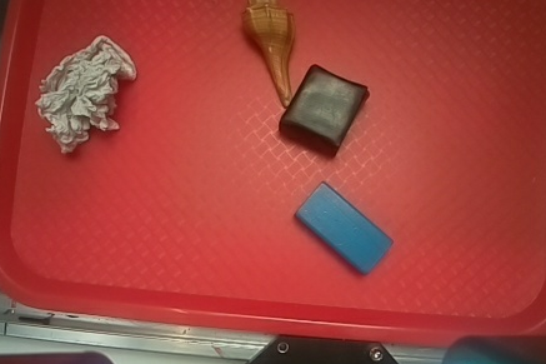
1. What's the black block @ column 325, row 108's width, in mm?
That'd be about 43 mm.
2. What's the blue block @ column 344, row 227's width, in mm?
That'd be about 31 mm.
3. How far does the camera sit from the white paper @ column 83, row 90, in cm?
Roughly 27.9 cm from the viewpoint.
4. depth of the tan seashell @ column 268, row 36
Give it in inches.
Close to 11.2 in.
